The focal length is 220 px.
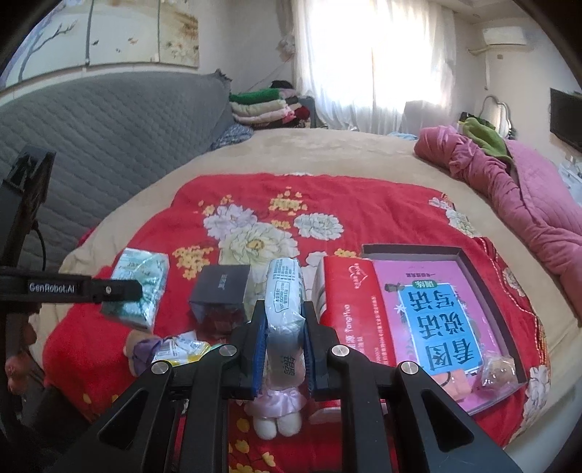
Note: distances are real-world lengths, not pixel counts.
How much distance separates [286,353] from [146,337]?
217 millimetres

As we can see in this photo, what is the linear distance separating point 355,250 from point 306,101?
247.9cm

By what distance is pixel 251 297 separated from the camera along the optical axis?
0.297 metres

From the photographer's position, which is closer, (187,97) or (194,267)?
(194,267)

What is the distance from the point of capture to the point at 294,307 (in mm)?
109

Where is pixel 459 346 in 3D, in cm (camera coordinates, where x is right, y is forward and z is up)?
(24.3, 22.4, -13.7)

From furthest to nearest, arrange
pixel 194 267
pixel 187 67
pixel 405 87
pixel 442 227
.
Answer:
pixel 405 87, pixel 187 67, pixel 442 227, pixel 194 267

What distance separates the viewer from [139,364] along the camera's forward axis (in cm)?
19.6

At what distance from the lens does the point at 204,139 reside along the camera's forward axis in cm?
121.5

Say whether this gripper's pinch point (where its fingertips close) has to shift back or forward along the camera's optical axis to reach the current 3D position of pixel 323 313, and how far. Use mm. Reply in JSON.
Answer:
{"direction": "forward", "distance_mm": 80}

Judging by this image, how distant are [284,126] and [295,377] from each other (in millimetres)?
1961

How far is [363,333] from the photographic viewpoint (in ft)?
0.609

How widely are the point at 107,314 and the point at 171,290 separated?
0.199 m

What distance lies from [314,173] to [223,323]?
626 millimetres

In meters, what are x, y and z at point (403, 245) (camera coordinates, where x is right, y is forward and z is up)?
(0.211, 0.367, 0.006)

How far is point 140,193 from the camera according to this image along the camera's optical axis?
716 mm

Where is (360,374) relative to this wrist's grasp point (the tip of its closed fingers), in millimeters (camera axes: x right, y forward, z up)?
(23, -66, -5)

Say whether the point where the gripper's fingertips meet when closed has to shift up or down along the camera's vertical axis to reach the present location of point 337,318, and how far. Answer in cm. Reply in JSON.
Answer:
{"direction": "down", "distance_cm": 2.8}

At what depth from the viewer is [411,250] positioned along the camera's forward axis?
0.367 meters

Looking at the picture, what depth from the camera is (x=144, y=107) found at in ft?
2.303

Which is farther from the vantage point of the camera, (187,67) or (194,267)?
(187,67)

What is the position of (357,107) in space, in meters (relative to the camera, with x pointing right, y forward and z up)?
(0.844, 2.189, 1.680)

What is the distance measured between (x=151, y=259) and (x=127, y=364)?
0.179 meters

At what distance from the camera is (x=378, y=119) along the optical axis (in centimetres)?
225.8

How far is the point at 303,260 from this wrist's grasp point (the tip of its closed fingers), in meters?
0.261

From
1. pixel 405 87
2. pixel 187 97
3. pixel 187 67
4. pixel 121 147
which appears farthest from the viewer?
pixel 405 87

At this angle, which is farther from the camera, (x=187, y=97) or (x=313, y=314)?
(x=187, y=97)
